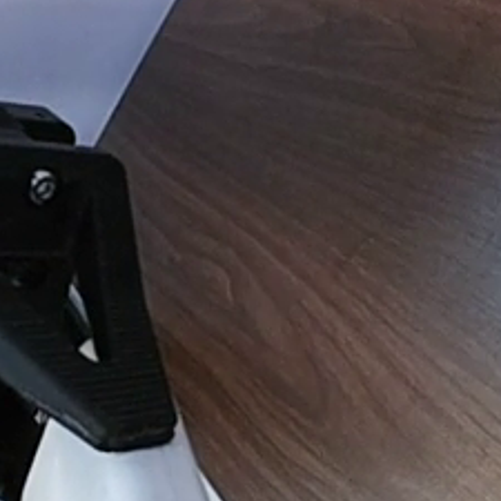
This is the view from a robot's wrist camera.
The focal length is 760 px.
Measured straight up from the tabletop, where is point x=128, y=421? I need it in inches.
It's 8.3 inches up.
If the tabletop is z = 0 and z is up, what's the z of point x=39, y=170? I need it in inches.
Its height is 8.7 inches.
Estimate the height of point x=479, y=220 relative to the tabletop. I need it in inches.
Its height is 0.0 inches.
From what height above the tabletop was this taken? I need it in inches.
The camera is at 10.7 inches.
